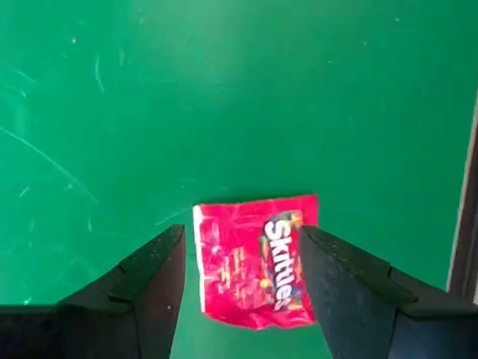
Can you tell me the distance from the gripper's fingers to the red candy packet at 256,260? [cm] Number only.
=> 8.7
